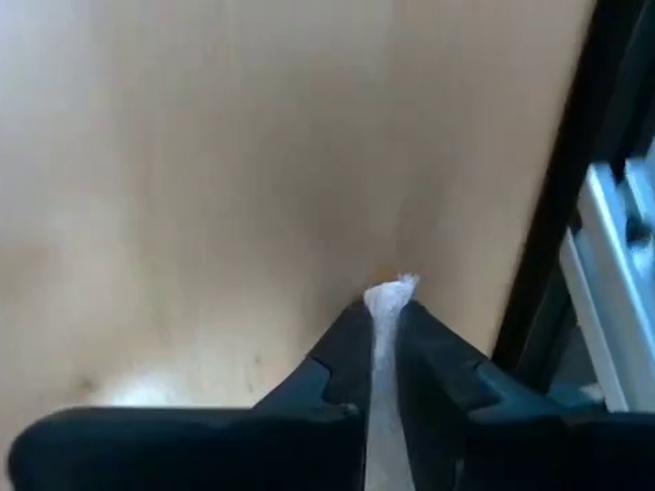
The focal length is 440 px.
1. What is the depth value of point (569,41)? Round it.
About 0.08 meters from the camera.
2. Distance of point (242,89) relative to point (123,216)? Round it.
About 0.03 meters, straight-line.
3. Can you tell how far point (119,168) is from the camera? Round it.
Its depth is about 0.07 meters.
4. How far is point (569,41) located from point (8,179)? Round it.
About 0.10 meters.
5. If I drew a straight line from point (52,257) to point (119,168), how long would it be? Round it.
Around 0.02 meters, point to point.
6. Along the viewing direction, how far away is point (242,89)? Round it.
It's about 0.07 meters away.
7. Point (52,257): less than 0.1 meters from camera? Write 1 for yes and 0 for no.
1
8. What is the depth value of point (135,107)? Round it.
Close to 0.07 meters.
